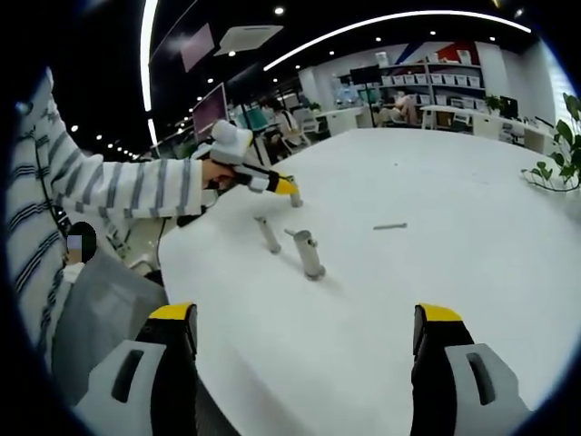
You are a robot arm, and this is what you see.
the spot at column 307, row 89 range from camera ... 4.913m
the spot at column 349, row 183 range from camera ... 0.429m
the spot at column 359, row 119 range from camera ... 3.297m
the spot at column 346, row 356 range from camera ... 0.141m
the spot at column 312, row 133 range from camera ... 3.503m
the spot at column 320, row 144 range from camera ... 0.870m
